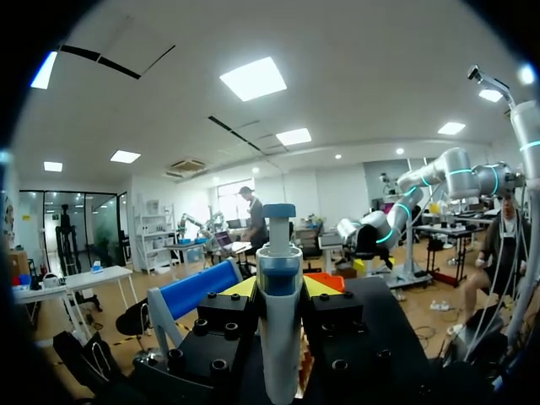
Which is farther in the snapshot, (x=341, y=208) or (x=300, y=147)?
(x=341, y=208)

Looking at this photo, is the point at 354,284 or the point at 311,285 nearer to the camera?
the point at 311,285

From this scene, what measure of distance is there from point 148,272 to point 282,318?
4733 mm

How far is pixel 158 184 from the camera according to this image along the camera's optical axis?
170.29 inches

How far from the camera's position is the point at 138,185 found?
12.161ft

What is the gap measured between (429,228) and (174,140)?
4.337 metres

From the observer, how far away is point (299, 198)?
545.8 cm

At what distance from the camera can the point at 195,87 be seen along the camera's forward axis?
151.5cm

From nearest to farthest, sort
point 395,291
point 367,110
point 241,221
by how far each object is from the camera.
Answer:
point 395,291 < point 367,110 < point 241,221

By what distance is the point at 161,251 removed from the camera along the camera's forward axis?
12.883 ft

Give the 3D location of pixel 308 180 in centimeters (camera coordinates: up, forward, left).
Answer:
(95.9, 539.5, -89.8)

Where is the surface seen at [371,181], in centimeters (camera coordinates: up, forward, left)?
(91.9, 499.2, -286.9)

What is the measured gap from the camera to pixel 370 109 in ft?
7.506

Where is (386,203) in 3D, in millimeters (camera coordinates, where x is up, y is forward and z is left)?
(235, 4795, -3268)

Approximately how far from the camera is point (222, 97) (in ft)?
6.040

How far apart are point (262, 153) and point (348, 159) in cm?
241.9

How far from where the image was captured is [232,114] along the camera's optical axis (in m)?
2.269

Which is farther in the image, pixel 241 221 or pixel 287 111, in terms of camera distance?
pixel 241 221

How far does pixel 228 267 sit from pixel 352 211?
5.183m

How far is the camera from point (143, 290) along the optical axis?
2345 mm

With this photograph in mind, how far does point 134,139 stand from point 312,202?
483.8 centimetres

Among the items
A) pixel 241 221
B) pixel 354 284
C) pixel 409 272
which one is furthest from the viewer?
pixel 241 221

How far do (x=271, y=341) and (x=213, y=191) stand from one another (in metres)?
6.582
